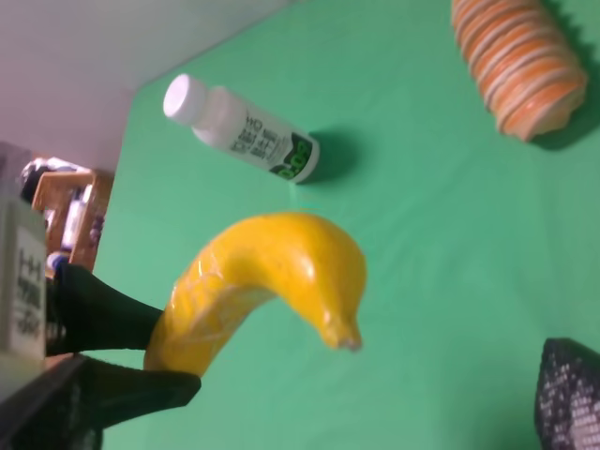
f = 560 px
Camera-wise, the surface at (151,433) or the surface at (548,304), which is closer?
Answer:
surface at (548,304)
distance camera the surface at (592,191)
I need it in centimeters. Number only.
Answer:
35.6
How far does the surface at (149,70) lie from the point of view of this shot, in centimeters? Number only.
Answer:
85.8
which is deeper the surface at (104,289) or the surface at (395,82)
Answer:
surface at (395,82)
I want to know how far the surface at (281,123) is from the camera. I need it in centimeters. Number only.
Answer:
51.1
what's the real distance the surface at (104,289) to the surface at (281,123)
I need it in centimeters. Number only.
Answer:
24.9
